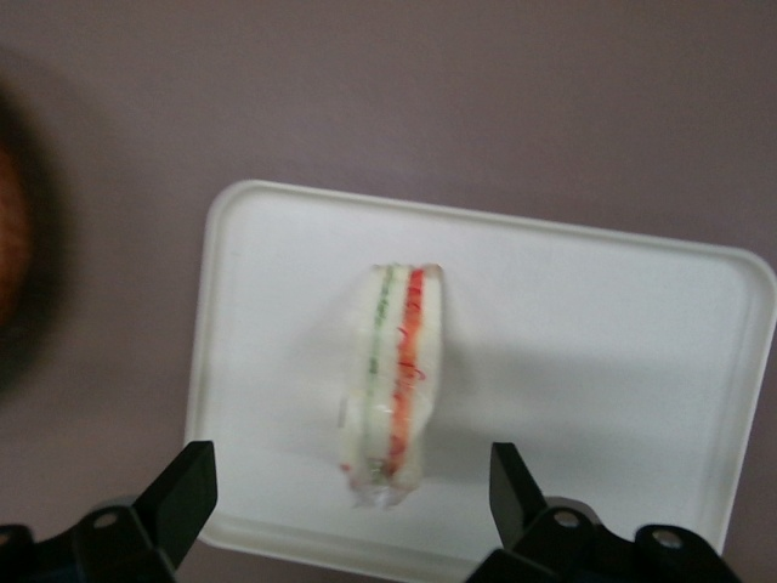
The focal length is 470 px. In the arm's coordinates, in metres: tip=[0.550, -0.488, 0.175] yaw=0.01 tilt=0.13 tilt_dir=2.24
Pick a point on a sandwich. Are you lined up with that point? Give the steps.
Sandwich: pixel (395, 378)
Where the gripper would land: (383, 381)
Gap right in the picture ≈ 0.006 m
Gap up in the picture ≈ 0.001 m
Picture right, in the arm's axes = (cos(yaw), sin(yaw)) = (cos(0.01), sin(0.01)) = (1.000, 0.010)
Picture up, in the arm's axes = (-sin(yaw), cos(yaw)) = (-0.010, 1.000)
Move = gap right * picture right + gap up * picture up = 0.006 * (1.000, 0.010) + 0.001 * (-0.010, 1.000) = (0.006, 0.001) m
Goal = tip + move = (0.550, -0.488) + (0.006, 0.001) = (0.556, -0.487) m
Length of the move = sqrt(0.006^2 + 0.001^2) = 0.006 m
Lined up (within 0.02 m)? 0.006 < 0.02, so yes
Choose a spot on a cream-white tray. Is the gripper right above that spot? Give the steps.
Cream-white tray: pixel (583, 341)
Where the gripper would land: (383, 381)
Gap right in the picture ≈ 0.130 m
Gap up in the picture ≈ 0.011 m
Picture right, in the arm's axes = (cos(yaw), sin(yaw)) = (cos(0.01), sin(0.01)) = (1.000, 0.010)
Picture up, in the arm's axes = (-sin(yaw), cos(yaw)) = (-0.010, 1.000)
Move = gap right * picture right + gap up * picture up = 0.130 * (1.000, 0.010) + 0.011 * (-0.010, 1.000) = (0.130, 0.012) m
Goal = tip + move = (0.550, -0.488) + (0.130, 0.012) = (0.680, -0.476) m
Length of the move = sqrt(0.130^2 + 0.012^2) = 0.131 m
Lined up (within 0.02 m)? 0.131 >= 0.02, so no
